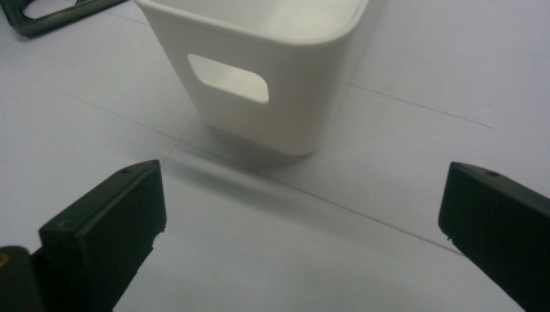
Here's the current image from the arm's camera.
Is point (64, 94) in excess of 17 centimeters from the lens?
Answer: Yes
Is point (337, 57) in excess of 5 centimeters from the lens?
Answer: Yes
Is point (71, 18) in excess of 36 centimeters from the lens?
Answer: No
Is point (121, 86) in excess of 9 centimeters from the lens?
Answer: Yes
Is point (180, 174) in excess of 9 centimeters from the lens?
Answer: Yes
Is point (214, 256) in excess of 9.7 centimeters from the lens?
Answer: Yes
